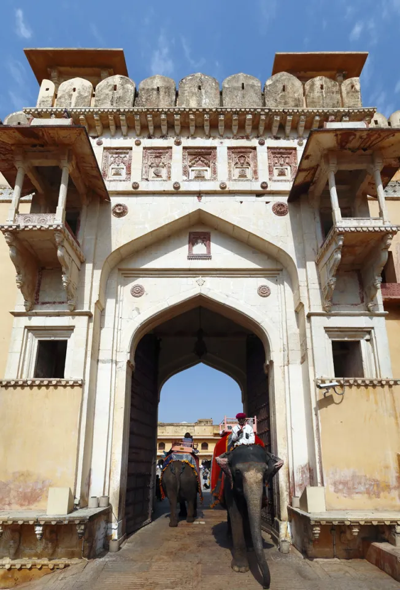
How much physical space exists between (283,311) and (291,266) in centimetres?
90

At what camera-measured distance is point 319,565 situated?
20.7 feet

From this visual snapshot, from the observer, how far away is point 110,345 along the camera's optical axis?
8516mm

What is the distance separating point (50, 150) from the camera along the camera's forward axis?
8.04 m

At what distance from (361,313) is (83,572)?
6.01 meters

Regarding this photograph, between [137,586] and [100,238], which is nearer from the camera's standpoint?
[137,586]

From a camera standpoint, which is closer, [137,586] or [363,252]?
[137,586]

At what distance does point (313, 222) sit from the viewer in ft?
29.2

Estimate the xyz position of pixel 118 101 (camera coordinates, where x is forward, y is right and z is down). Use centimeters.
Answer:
(977, -178, -421)

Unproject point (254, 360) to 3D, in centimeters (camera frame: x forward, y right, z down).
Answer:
(1105, 134, 161)

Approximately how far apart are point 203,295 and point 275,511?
4.17 metres

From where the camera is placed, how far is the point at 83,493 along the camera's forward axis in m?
7.32

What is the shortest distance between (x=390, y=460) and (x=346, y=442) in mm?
717

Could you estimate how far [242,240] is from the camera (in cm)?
935

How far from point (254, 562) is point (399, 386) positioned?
3.68m

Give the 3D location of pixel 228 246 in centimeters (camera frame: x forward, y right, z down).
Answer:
(938, 60, -101)

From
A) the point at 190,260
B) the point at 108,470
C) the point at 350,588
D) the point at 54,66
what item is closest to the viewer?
the point at 350,588

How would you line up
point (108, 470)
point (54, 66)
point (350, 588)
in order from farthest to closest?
1. point (54, 66)
2. point (108, 470)
3. point (350, 588)

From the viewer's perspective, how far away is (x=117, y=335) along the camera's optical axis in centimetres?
867

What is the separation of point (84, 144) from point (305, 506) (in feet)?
23.3

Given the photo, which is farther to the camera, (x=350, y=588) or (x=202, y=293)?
(x=202, y=293)

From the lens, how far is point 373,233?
7.63 m

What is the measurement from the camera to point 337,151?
8.04m
